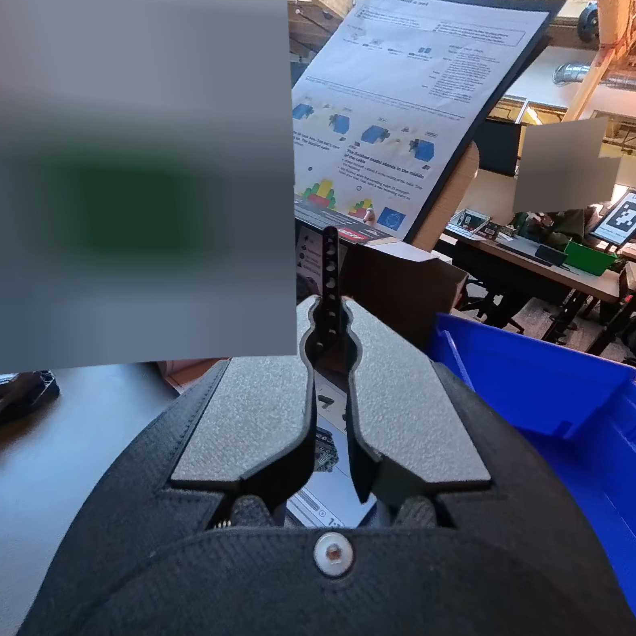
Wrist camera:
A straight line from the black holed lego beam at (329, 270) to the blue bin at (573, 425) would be 14.0 in long.
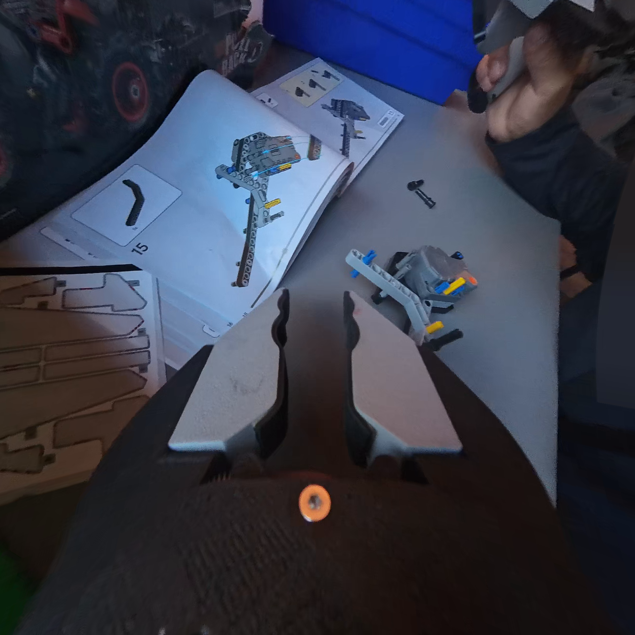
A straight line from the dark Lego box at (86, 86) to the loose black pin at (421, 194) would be 10.5 in long.
